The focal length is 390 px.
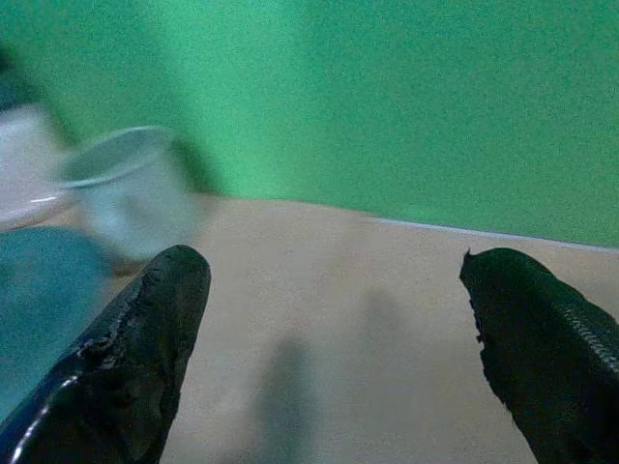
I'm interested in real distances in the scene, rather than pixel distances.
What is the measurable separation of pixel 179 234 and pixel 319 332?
0.140 m

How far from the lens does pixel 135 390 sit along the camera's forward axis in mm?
64

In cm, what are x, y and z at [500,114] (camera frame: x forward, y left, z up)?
(20.3, -9.9, 5.9)

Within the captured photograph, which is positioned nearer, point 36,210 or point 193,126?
point 193,126

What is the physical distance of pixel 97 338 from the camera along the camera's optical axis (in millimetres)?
62

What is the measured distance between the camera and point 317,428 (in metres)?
0.184

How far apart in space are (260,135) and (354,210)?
0.089 metres

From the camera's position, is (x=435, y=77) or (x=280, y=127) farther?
(x=280, y=127)

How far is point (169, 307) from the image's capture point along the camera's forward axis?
7.7 cm

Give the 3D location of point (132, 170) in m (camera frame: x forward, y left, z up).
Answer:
(0.258, 0.118, 0.038)

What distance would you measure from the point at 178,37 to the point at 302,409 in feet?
0.812

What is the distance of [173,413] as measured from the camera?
0.075 metres

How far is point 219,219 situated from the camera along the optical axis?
32.4 cm

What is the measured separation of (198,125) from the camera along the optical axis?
31.3 centimetres

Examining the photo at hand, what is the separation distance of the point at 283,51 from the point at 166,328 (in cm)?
20.5

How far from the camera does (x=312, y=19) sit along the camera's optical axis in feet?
0.705

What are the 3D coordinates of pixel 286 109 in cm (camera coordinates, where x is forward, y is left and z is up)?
(26.3, 1.6, 8.0)

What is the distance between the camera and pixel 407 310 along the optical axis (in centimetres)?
22.3

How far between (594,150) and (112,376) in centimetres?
22.6

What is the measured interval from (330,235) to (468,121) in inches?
4.66

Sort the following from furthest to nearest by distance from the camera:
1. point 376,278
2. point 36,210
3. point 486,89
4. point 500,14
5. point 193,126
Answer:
point 36,210 → point 193,126 → point 376,278 → point 486,89 → point 500,14

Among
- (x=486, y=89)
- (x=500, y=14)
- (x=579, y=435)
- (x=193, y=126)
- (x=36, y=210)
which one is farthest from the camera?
(x=36, y=210)

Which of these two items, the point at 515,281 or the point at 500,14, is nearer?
the point at 515,281
